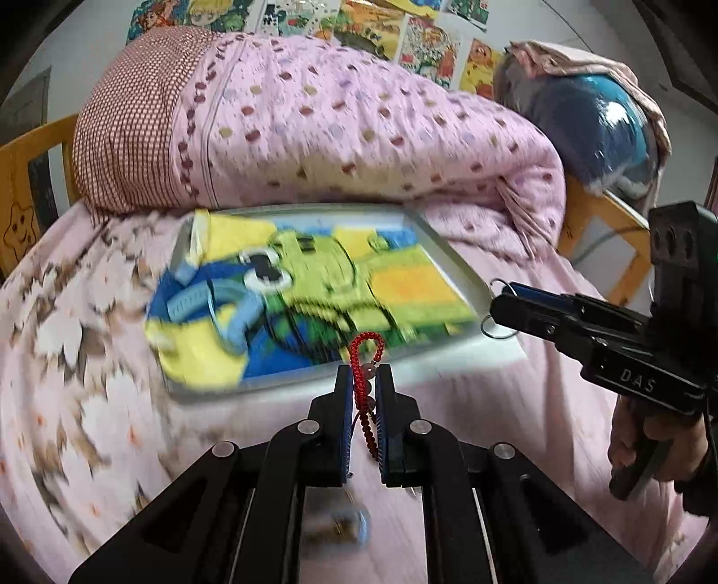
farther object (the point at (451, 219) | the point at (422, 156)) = the point at (451, 219)
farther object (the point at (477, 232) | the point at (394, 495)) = the point at (477, 232)
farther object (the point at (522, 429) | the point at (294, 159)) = the point at (294, 159)
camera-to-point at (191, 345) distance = 8.3 inches
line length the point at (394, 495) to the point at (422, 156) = 15.1 inches
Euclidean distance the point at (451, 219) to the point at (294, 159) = 11.4 inches
